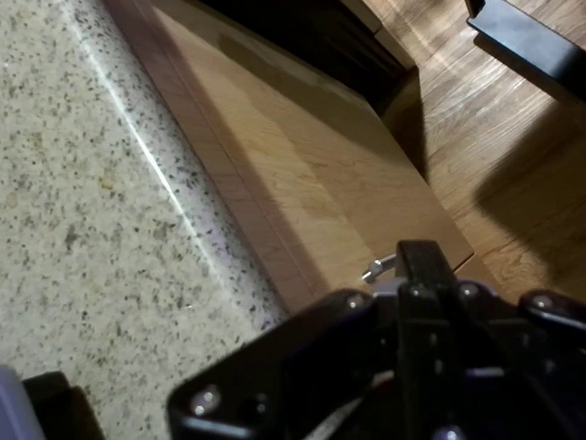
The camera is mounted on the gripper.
Does the counter @ (x=82, y=214) appear deeper in the image than the cabinet handle @ (x=379, y=267)?
no
Camera distance of the spot at (x=396, y=36)? [centimetres]
99.9
By how much does the camera's distance to the spot at (x=164, y=283) exceed its distance to the spot at (x=395, y=297)? [centimetres]
9.7
what is distance between the cabinet handle @ (x=379, y=267) and the counter @ (x=82, y=214)
[centimetres]
21.7
How far does the spot at (x=19, y=300) sit from the spot at (x=2, y=209)? [centimetres]
5.6
The spot at (x=273, y=248) is how far from the camera? [centimetres]
30.7
How far is the spot at (x=19, y=300) from where the picture was taken? [centimetres]
28.5
Is the spot at (x=2, y=209) more distant from the camera than 60 cm?
no
